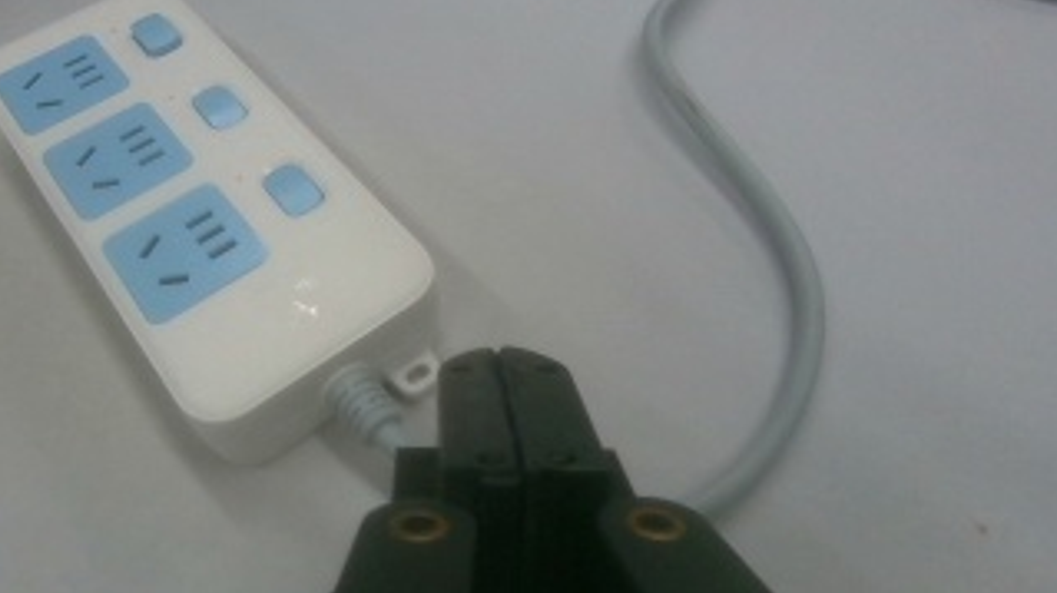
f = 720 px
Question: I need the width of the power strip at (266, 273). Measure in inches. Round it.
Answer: roughly 3 inches

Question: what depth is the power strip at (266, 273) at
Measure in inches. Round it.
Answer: The depth is 7 inches.

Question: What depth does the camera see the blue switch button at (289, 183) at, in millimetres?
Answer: Looks like 195 millimetres.

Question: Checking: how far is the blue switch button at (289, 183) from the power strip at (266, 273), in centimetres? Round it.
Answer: Best guess: 3 centimetres.

